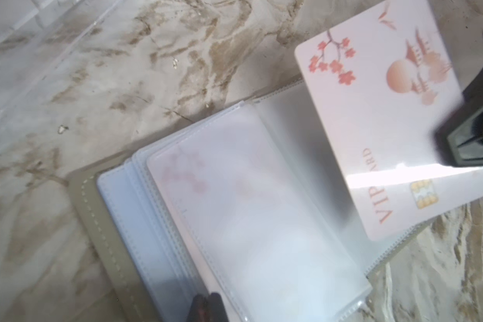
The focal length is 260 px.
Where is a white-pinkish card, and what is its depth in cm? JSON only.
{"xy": [379, 77], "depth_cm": 11.0}
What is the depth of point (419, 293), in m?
0.140
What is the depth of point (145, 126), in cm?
12.0
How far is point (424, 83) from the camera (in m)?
0.108
